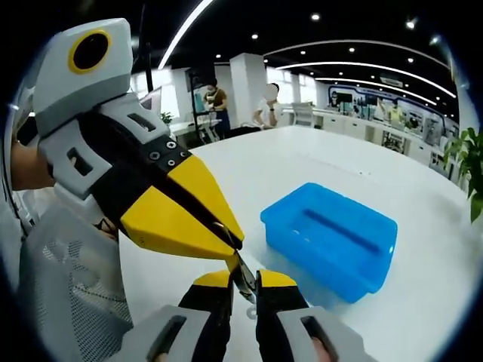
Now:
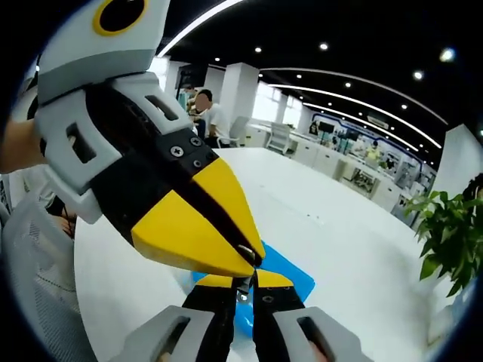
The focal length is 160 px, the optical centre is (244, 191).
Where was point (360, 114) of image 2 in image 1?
[372, 77]
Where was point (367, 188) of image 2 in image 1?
[399, 150]
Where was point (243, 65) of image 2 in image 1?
[246, 56]
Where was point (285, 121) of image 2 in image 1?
[303, 99]
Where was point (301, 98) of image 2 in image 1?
[312, 74]
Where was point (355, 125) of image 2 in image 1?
[371, 90]
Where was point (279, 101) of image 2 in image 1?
[291, 82]
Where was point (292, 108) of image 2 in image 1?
[306, 86]
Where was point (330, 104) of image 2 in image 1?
[341, 74]
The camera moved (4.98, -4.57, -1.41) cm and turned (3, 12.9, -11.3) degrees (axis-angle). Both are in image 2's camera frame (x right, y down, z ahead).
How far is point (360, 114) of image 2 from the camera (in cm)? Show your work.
Match in image 1: (372, 77)
Lens distortion: too large to triangulate
Depth ~ 398.4 cm
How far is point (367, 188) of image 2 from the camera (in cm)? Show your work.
Match in image 1: (399, 150)
Lens distortion: too large to triangulate
Depth ~ 343.9 cm
